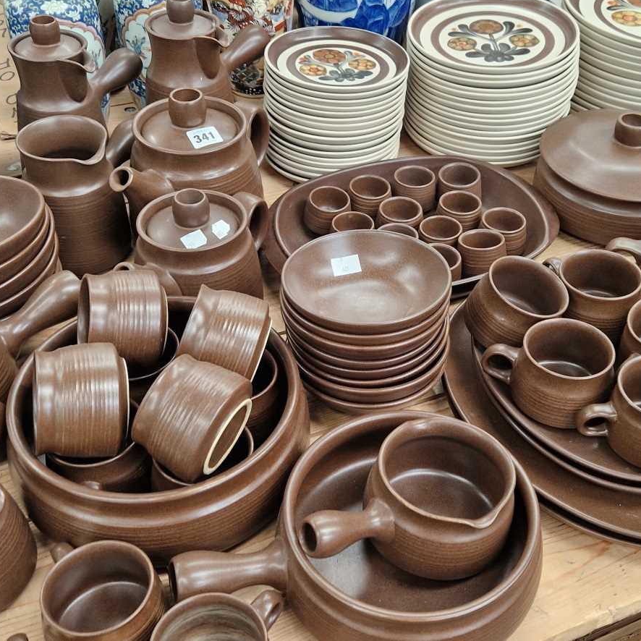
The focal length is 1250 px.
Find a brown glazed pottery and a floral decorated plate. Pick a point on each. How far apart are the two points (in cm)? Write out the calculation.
Brown glazed pottery: at (169, 510), depth ≈ 99.6 cm
Floral decorated plate: at (493, 32), depth ≈ 152.3 cm
Difference across the image ≈ 58.4 cm
Depth difference = 152.3 - 99.6 = 52.7 cm
Total distance = sqrt(difference across the image^2 + depth difference^2) = sqrt(58.4^2 + 52.7^2) = 78.7 cm
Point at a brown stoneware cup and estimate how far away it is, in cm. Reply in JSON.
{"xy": [427, 511], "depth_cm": 101.3}
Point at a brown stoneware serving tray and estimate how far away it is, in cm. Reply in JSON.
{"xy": [637, 511], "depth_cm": 109.1}
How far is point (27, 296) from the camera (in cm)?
116.8
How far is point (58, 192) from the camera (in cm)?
121.0
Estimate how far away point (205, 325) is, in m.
1.039
